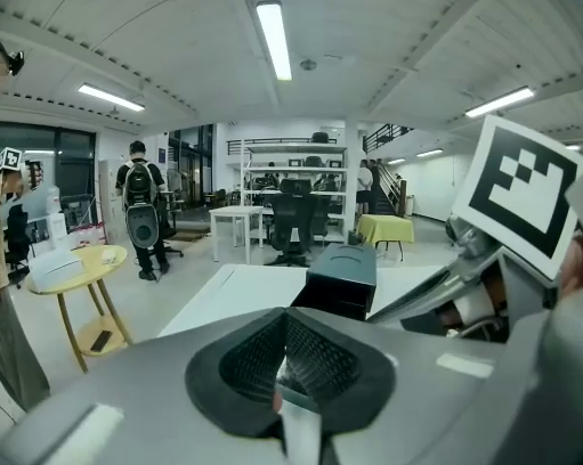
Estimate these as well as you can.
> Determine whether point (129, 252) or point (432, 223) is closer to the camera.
point (129, 252)
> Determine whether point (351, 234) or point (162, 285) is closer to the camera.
point (162, 285)
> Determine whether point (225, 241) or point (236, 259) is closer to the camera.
point (236, 259)
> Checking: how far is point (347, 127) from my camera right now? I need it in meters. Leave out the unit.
3.09
